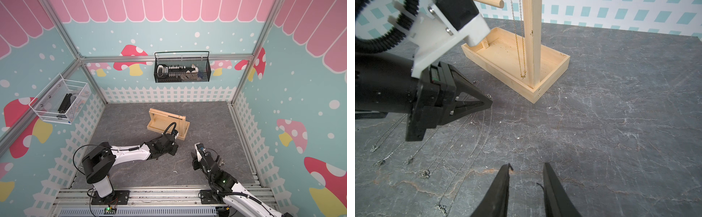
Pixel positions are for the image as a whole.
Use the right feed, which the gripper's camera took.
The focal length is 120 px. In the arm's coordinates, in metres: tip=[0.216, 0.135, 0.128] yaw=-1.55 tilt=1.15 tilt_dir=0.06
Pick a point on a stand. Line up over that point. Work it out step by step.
Stand: pixel (505, 54)
Going straight down, the gripper lands at: (532, 193)
Offset right in the picture ~ -0.082 m
Offset up in the picture ~ 0.357 m
Picture right, in the arm's axes = (cos(yaw), sin(yaw)) = (cos(-1.55), sin(-1.55)) = (0.021, -1.000)
Picture up, in the arm's axes = (-sin(yaw), cos(yaw)) = (1.000, 0.021)
Move = offset right * picture right + offset up * picture up = -0.082 * (0.021, -1.000) + 0.357 * (1.000, 0.021) = (0.355, 0.089) m
Target = tip + move = (0.216, 0.135) + (0.355, 0.089) = (0.571, 0.224) m
Distance to move = sqrt(0.355**2 + 0.089**2) = 0.366 m
Lined up already (within 0.02 m)? 0.366 >= 0.02, so no
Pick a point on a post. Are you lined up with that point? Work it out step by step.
Post: pixel (532, 46)
Going straight down, the gripper lands at: (532, 193)
Offset right in the picture ~ 0.010 m
Offset up in the picture ~ 0.179 m
Picture right, in the arm's axes = (cos(yaw), sin(yaw)) = (cos(-1.55), sin(-1.55)) = (0.021, -1.000)
Picture up, in the arm's axes = (-sin(yaw), cos(yaw)) = (1.000, 0.021)
Move = offset right * picture right + offset up * picture up = 0.010 * (0.021, -1.000) + 0.179 * (1.000, 0.021) = (0.179, -0.006) m
Target = tip + move = (0.216, 0.135) + (0.179, -0.006) = (0.395, 0.129) m
Distance to move = sqrt(0.179**2 + (-0.006)**2) = 0.179 m
Lined up (within 0.02 m)? 0.179 >= 0.02, so no
